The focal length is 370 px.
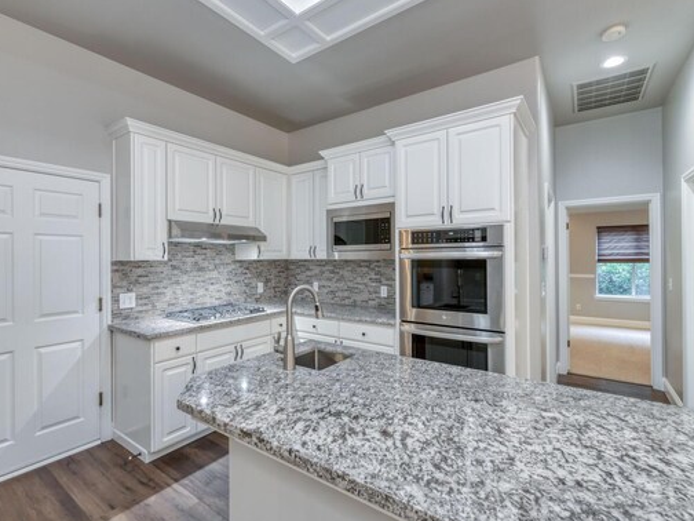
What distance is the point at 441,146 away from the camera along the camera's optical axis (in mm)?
2782

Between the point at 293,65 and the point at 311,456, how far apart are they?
2957 mm

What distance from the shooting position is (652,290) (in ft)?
14.8

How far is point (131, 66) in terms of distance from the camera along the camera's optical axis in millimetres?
2914

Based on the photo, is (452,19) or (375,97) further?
(375,97)

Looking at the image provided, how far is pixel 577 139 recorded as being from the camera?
4.70 m

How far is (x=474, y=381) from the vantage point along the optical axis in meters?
1.57

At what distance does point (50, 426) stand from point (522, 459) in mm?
3055

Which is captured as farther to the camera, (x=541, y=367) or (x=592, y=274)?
(x=592, y=274)

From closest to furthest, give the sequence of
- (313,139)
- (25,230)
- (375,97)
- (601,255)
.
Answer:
(25,230), (375,97), (313,139), (601,255)

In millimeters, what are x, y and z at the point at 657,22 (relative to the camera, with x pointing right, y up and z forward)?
(2126, 1640, 2690)

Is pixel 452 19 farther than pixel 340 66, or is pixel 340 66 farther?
pixel 340 66

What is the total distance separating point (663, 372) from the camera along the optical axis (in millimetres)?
4399

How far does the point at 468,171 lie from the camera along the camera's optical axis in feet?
8.79

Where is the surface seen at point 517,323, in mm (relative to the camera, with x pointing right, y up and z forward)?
(1191, -443, 2706)

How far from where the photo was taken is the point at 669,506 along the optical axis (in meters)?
0.81

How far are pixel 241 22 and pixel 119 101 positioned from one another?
1314 mm

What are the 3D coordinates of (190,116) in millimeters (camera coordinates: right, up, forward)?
(-1509, 1381, 3411)

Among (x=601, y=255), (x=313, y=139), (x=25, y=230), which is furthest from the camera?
(x=601, y=255)

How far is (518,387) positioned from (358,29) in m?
2.35

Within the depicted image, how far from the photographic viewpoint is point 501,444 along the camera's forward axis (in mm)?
1047

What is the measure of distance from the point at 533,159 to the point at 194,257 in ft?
10.2

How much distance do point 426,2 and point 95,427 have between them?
12.5 ft
